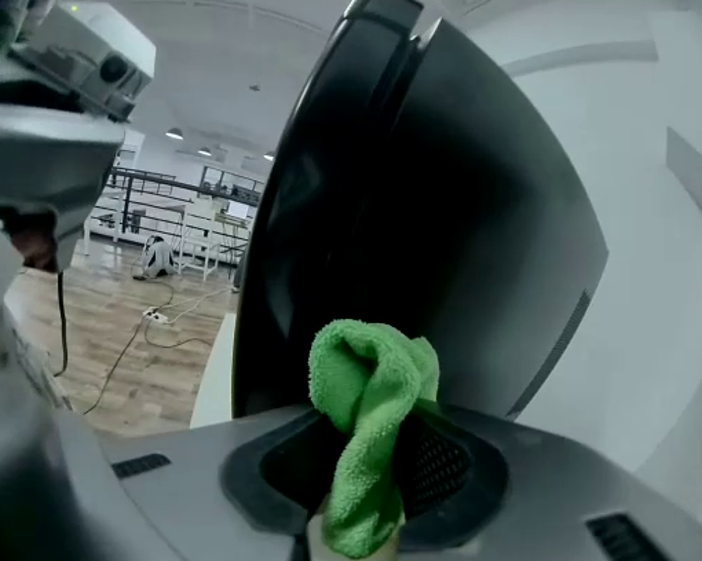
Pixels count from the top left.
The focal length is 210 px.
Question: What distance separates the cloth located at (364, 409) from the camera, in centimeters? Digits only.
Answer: 8.2

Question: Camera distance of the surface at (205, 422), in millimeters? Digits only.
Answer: 283

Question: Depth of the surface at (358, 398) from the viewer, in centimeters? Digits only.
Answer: 8.8

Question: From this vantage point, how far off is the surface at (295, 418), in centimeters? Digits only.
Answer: 7.3

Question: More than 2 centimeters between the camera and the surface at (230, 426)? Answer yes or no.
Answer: yes

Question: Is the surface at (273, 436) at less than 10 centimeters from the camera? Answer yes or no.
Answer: yes

